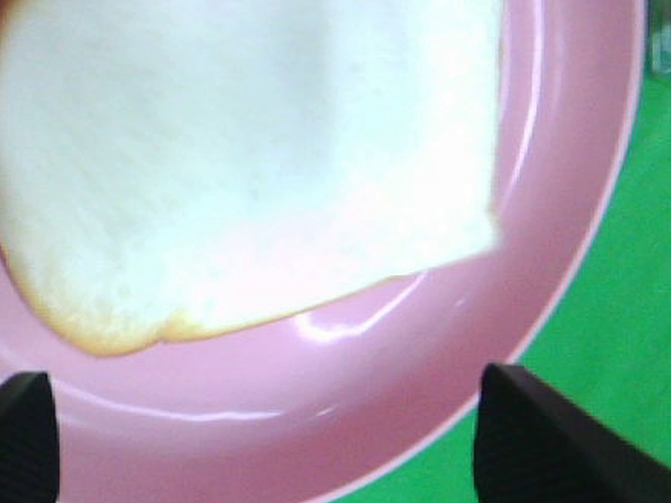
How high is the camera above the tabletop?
approx. 16.9 centimeters
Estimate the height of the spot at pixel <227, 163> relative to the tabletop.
approx. 2.8 centimeters
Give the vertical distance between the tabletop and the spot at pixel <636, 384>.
approx. 0.0 centimeters
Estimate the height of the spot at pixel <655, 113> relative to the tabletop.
approx. 0.0 centimeters
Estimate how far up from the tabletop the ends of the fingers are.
approx. 8.1 centimeters
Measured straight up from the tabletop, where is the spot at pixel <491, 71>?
approx. 2.9 centimeters
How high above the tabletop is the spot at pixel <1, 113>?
approx. 2.6 centimeters
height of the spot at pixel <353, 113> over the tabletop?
approx. 2.9 centimeters
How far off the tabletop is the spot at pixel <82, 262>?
approx. 2.6 centimeters
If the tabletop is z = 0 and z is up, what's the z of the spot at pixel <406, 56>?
approx. 2.9 centimeters
